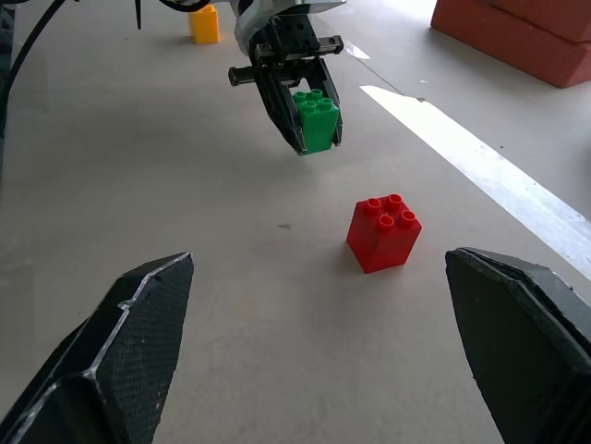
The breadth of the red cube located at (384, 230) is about 4.8 cm.
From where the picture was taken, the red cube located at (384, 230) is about 21.0 cm away.
